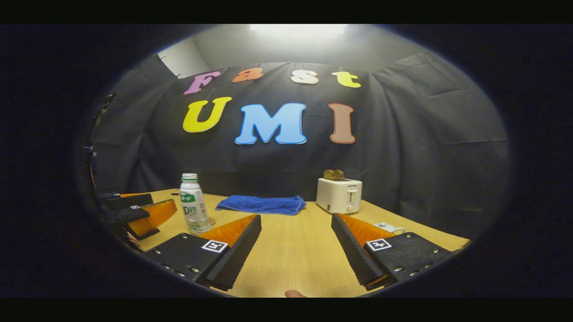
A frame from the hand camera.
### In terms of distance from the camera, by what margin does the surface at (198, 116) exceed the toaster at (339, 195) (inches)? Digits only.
8

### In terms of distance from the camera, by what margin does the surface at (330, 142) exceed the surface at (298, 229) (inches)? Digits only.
13

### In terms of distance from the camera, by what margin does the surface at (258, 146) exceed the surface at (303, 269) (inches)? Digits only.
20

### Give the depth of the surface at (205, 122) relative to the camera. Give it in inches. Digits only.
26

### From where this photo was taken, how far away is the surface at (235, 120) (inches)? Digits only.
26

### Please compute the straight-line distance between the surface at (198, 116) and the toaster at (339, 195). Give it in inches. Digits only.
36

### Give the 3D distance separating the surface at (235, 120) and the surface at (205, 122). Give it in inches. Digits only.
8

